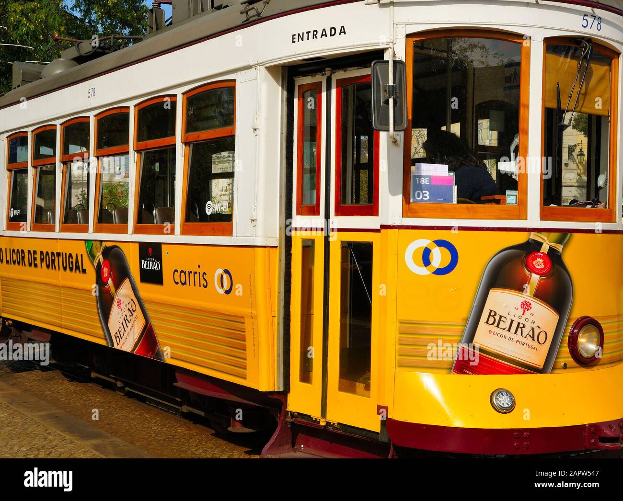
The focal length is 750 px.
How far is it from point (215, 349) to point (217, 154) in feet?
4.67

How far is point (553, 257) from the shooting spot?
4.38 meters

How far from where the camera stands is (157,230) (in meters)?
6.11

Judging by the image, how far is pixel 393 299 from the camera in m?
4.35

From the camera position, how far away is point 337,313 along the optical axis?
4.75 m

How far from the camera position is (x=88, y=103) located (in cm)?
714

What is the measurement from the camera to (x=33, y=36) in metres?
14.9

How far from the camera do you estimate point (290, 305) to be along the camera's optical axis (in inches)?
199

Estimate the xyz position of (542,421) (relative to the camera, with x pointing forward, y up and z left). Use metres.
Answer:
(4.19, -0.95, -1.29)

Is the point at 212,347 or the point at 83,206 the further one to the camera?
the point at 83,206

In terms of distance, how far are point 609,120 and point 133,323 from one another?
4.11m

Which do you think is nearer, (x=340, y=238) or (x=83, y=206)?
(x=340, y=238)

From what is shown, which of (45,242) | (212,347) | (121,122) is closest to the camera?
(212,347)

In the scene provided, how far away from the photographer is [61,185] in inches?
305

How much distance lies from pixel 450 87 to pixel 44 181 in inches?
209

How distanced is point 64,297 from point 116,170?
1755 mm

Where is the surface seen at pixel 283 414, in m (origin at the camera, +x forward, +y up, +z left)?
(5.07, -1.10, 0.19)

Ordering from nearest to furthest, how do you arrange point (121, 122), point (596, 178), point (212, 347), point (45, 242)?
point (596, 178) → point (212, 347) → point (121, 122) → point (45, 242)

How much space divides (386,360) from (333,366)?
51 cm

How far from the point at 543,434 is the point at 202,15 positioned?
4.15 metres

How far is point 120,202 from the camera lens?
670 cm

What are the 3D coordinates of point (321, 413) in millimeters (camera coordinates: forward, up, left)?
(4816, -1041, -66)

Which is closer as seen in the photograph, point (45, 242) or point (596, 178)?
point (596, 178)
